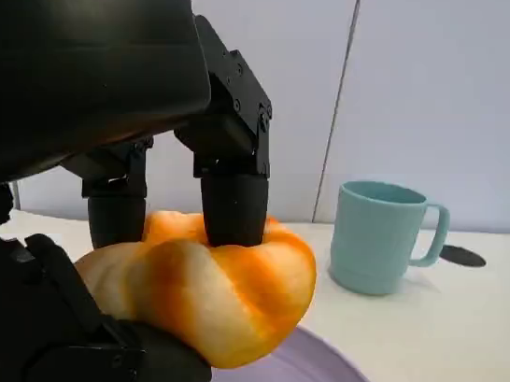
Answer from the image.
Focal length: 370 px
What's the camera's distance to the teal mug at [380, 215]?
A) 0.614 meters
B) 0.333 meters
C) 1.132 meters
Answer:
B) 0.333 meters
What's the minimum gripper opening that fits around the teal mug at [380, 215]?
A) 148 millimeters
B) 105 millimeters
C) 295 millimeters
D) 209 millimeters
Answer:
B) 105 millimeters
